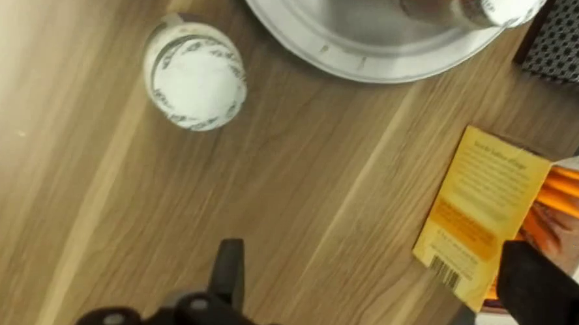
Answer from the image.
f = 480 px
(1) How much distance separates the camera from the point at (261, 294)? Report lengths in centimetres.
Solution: 35.7
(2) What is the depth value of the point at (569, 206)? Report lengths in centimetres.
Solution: 31.0
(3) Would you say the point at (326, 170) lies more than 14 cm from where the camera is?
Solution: Yes
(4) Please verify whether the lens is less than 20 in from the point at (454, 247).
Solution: Yes
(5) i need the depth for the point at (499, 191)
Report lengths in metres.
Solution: 0.314
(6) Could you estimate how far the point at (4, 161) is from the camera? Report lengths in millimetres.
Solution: 270
